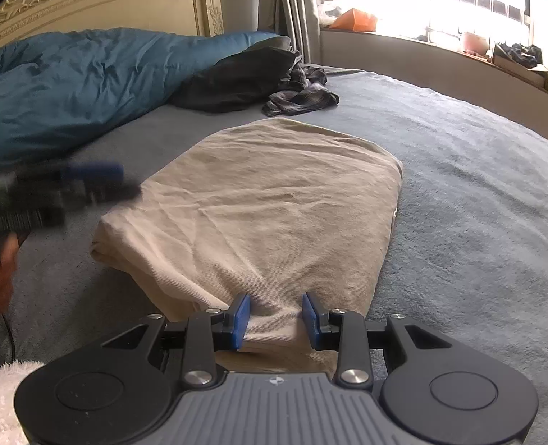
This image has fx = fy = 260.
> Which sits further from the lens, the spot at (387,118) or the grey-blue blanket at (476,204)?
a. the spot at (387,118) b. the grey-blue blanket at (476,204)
a
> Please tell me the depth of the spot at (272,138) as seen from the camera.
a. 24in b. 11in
b
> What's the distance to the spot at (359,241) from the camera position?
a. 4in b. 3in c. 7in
c
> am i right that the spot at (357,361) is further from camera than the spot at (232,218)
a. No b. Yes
a
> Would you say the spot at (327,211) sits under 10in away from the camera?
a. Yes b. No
a
